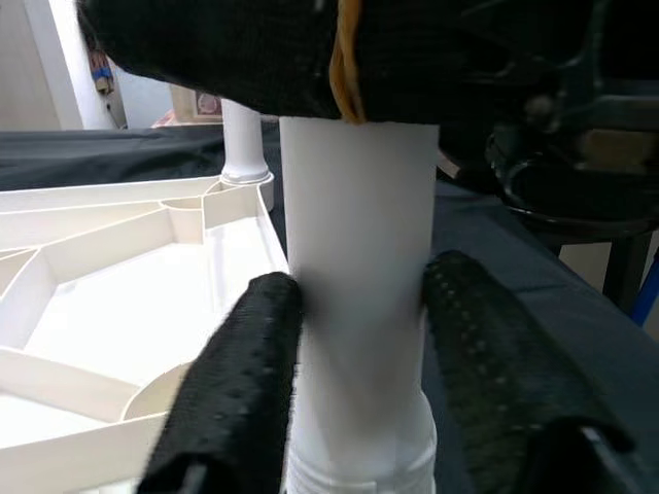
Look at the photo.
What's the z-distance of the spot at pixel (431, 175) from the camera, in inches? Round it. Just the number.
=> 4
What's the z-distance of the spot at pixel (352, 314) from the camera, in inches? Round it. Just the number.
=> 4
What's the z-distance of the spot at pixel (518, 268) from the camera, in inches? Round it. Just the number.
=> 14
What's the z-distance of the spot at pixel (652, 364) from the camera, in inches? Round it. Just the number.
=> 10
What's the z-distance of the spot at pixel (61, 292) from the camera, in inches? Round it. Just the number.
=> 12
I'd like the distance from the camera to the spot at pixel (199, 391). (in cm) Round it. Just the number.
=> 6
